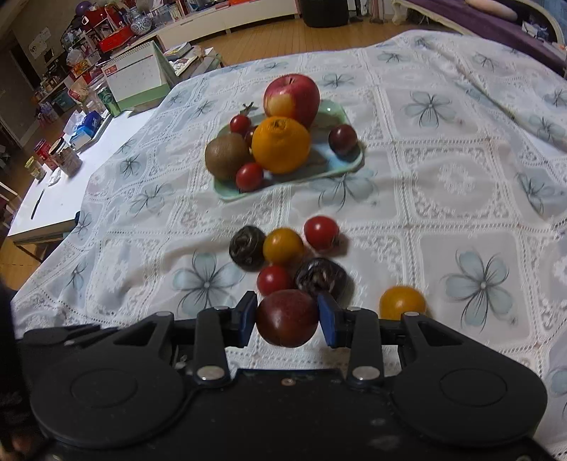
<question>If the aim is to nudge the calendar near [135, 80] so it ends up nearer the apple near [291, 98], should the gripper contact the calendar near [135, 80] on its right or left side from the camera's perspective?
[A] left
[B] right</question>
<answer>A</answer>
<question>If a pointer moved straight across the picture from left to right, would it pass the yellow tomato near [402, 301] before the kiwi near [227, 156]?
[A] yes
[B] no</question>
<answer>B</answer>
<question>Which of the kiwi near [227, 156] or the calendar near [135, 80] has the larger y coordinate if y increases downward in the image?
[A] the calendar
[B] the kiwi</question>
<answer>B</answer>
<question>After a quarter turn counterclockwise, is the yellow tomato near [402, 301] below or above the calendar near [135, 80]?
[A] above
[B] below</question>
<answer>A</answer>
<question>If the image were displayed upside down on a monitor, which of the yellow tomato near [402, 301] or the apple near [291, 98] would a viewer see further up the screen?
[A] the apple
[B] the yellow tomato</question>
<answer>B</answer>
